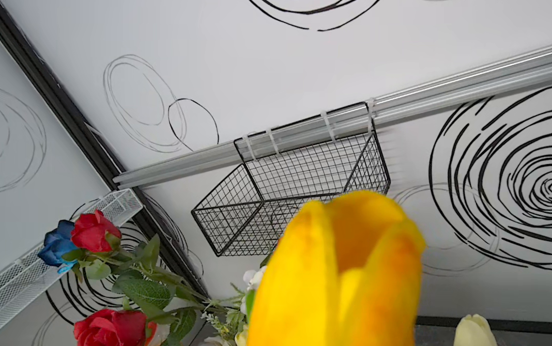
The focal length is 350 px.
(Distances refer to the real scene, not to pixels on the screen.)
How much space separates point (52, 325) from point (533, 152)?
94.8 centimetres

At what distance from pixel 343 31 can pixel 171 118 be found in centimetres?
40.9

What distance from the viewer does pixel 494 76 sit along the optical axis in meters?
0.394

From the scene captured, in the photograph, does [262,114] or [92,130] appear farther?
[92,130]

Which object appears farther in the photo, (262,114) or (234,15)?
(262,114)

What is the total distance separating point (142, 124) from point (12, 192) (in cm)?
27.8

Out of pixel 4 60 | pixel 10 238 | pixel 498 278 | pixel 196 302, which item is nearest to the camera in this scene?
pixel 196 302

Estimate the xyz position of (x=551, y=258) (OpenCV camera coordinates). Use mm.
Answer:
(440, 126, 484)

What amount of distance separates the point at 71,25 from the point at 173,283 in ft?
1.759

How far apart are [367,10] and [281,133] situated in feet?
0.688

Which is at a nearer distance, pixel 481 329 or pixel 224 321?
pixel 481 329

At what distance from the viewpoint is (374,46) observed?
48.0cm

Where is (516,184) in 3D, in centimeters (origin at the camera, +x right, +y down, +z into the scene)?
(35.5, 1.5, 46.8)

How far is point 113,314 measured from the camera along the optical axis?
34.9 centimetres

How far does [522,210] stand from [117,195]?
82.4cm

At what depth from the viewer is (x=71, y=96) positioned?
0.871 metres

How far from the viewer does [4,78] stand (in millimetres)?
810

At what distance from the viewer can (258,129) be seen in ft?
2.149

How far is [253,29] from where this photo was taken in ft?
1.847

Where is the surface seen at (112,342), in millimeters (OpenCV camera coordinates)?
(-153, 152, 340)

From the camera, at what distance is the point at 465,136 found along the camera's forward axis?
1.566ft

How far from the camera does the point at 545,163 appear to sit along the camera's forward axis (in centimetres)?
43.6

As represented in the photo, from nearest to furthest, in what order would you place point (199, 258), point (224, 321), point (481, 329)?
point (481, 329) → point (224, 321) → point (199, 258)
